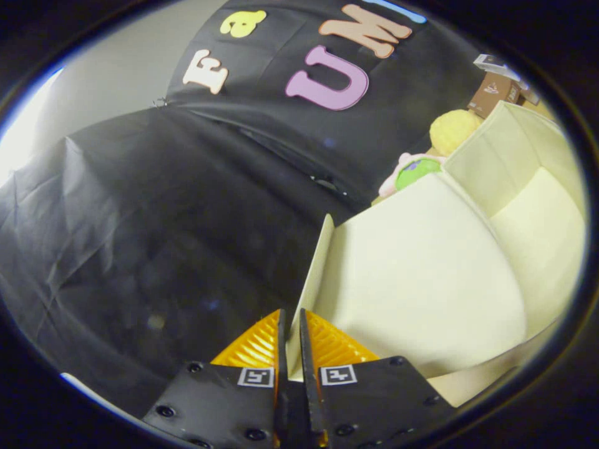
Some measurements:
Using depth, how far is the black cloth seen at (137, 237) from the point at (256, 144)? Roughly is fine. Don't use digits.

Six hundred seventy-six millimetres.

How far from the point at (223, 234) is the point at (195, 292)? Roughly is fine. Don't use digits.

Two hundred twenty-five millimetres.

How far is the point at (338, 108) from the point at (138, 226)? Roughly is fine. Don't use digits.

Nine hundred fifteen millimetres.

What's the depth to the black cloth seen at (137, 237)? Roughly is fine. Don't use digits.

Four hundred sixty-five millimetres.

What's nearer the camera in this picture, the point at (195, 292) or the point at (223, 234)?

The point at (195, 292).

